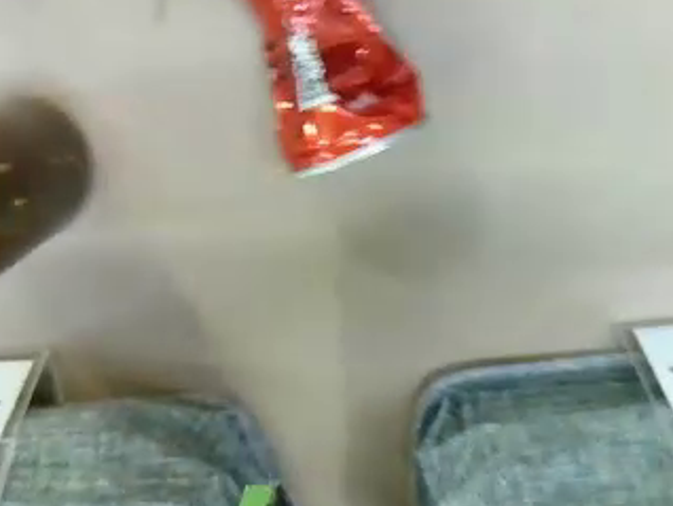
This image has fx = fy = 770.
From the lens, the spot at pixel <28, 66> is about 11.0in away.
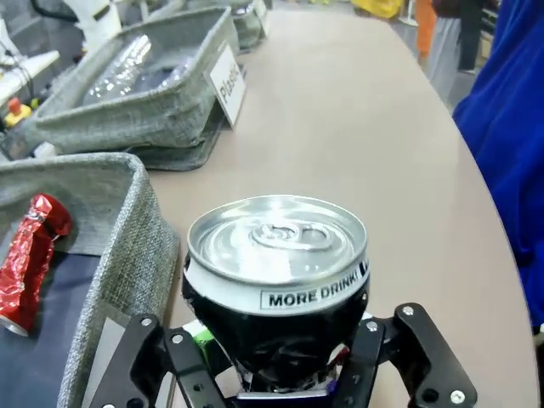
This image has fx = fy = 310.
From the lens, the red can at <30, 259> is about 7.7in away.
